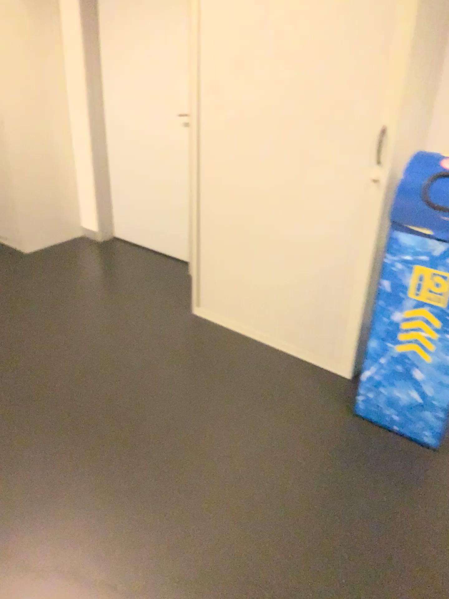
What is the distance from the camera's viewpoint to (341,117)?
2000 millimetres

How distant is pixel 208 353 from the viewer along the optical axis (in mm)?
2580

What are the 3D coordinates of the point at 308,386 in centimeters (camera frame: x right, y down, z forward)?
(40, 44, 236)

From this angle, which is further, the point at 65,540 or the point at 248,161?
the point at 248,161

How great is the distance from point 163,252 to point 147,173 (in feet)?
1.89

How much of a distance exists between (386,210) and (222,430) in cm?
112

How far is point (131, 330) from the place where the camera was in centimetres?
275

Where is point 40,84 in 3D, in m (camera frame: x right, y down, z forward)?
(-1.22, -1.38, 3.34)

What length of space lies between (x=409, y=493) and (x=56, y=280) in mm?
2414

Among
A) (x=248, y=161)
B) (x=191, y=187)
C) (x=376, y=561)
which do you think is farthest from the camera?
(x=191, y=187)

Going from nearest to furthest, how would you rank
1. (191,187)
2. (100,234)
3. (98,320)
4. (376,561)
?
(376,561), (191,187), (98,320), (100,234)

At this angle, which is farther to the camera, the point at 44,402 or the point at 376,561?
the point at 44,402

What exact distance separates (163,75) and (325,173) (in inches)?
61.6

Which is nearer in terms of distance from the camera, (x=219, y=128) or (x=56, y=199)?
(x=219, y=128)

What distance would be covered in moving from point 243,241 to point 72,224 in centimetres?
191

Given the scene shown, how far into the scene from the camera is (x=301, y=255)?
2352mm

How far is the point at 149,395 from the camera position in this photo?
226 cm

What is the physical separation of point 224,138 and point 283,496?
1.58 metres

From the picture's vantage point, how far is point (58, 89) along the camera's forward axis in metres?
3.46

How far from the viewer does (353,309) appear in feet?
7.52

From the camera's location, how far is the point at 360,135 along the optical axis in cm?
198

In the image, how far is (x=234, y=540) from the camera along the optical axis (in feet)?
5.30

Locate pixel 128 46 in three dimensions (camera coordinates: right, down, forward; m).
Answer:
(-0.61, -1.59, 3.26)
